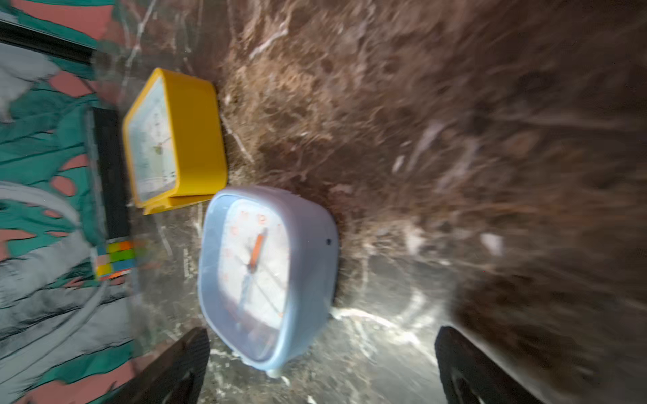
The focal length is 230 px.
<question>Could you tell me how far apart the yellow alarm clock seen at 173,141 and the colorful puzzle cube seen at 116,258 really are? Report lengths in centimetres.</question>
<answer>About 43.3 centimetres.</answer>
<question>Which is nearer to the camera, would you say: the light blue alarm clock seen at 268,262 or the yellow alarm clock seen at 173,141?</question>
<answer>The light blue alarm clock.</answer>
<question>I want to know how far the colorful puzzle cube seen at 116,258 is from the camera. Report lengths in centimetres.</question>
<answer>About 45.6 centimetres.</answer>
